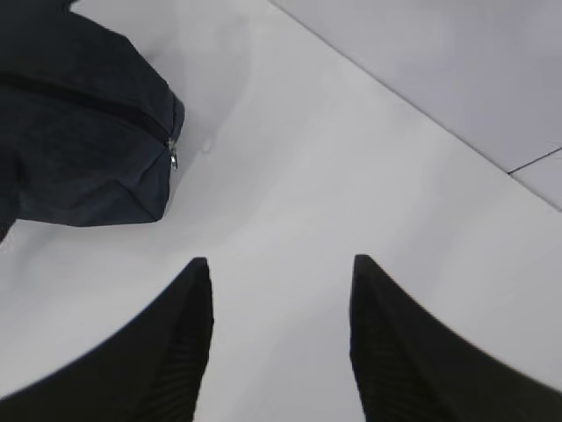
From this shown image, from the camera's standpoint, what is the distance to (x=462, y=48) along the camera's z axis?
386mm

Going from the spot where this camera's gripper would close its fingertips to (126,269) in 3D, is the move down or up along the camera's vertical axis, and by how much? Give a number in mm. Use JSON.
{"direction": "down", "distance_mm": 49}

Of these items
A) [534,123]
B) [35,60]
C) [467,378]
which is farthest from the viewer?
[534,123]

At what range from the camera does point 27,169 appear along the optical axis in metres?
0.300

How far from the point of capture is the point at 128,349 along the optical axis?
7.5cm

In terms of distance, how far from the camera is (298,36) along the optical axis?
50.8cm

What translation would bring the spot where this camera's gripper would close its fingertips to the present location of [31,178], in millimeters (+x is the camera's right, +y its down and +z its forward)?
(-174, -37, 181)

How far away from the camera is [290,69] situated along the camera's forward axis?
0.497 metres

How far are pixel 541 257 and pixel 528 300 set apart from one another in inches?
2.00

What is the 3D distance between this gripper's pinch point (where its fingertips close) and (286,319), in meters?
0.325

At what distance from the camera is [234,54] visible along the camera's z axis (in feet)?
1.623

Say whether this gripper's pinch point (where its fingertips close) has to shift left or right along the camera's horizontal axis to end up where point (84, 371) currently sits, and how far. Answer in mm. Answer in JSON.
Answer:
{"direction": "left", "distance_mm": 30}

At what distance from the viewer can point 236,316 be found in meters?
0.428

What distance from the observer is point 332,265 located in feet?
1.470

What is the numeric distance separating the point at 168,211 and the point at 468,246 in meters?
0.322

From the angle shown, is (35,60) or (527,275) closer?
(35,60)

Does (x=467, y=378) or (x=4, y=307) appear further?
(x=4, y=307)

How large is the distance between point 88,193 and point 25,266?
149 mm

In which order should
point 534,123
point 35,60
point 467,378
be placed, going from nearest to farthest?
point 467,378, point 35,60, point 534,123

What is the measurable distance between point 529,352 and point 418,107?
28.3cm

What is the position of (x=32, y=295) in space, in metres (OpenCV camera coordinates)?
(-0.239, 0.096, 0.415)

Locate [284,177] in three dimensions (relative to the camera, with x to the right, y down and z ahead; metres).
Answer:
(0.001, -0.019, 0.466)

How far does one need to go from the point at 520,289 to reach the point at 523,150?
0.146 metres

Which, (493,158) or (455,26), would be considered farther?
(493,158)

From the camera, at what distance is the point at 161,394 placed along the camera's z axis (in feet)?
0.238

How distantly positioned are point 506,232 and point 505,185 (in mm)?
54

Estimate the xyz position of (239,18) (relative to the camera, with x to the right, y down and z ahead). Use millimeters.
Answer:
(-51, -205, 505)
